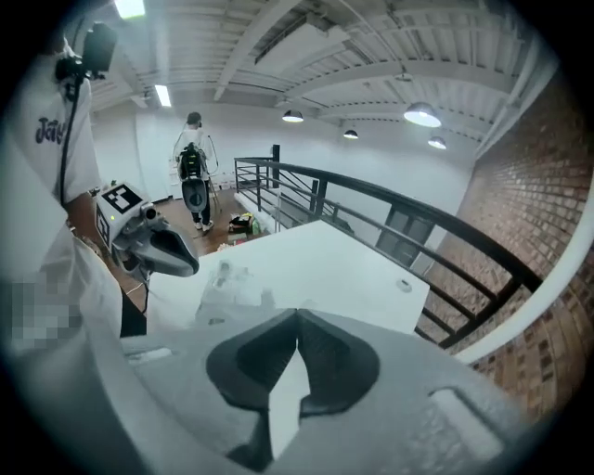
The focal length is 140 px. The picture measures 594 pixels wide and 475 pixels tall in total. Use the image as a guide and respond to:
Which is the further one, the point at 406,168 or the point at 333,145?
the point at 333,145

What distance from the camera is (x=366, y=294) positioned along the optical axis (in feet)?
1.24

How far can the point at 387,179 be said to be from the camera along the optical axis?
480.3 centimetres

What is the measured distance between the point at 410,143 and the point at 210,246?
6.54 metres

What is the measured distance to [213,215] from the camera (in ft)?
8.33

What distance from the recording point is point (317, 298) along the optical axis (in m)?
0.36

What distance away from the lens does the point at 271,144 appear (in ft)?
14.05

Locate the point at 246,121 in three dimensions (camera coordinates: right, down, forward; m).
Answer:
(-1.624, -3.698, 3.479)

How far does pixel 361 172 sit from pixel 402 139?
2146 millimetres

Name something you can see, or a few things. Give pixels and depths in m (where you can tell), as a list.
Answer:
- packet (231,282): 0.317 m
- person (193,134)
- black railing (371,199)

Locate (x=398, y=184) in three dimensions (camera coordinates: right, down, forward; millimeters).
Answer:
(3859, -2119, 4534)

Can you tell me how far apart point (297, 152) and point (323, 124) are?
1792 millimetres

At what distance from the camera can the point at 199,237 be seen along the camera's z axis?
190.1 centimetres

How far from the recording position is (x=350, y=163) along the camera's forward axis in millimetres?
5783

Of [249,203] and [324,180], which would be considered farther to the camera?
[249,203]

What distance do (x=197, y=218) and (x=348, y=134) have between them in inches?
208.12

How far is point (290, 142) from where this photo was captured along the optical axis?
181.54 inches

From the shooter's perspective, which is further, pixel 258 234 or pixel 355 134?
pixel 355 134
